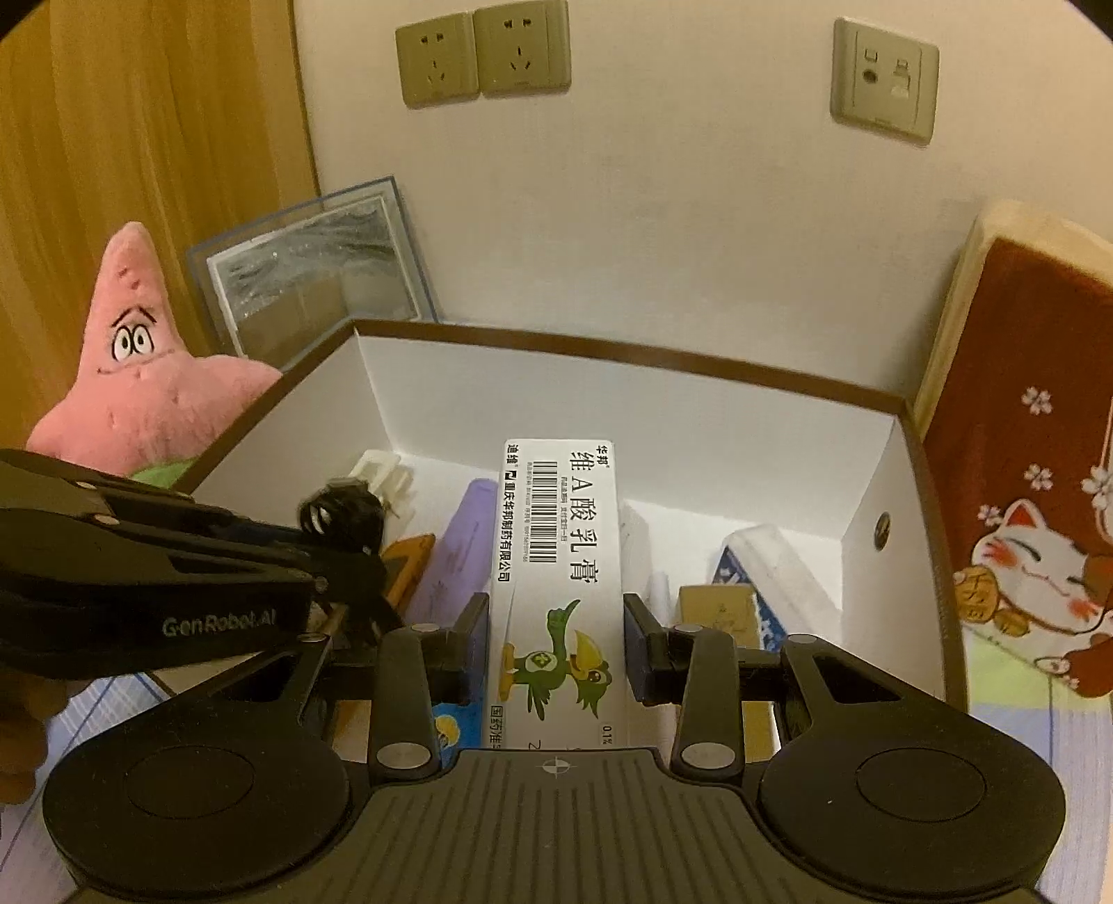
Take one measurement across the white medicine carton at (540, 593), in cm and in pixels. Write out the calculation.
Actual size ≈ 3.4 cm
Edges: (491, 591), (621, 597)
Apparent size = √((621 − 491)² + (597 − 591)²) = 130 px
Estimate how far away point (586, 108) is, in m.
0.354
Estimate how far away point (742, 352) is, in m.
0.455
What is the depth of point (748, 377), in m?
0.254
